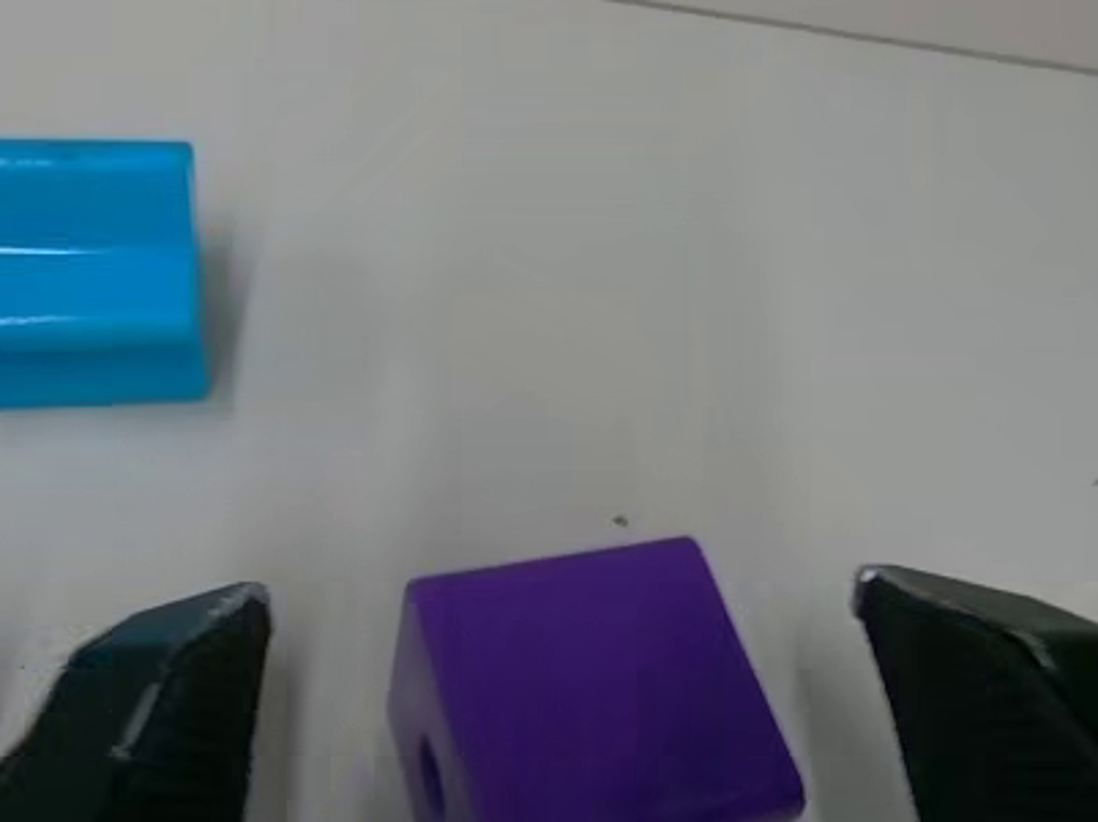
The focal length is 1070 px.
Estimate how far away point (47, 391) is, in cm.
13.0
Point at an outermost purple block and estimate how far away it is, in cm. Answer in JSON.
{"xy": [596, 738], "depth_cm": 9.2}
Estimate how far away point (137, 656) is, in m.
0.080
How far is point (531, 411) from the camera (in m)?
0.149
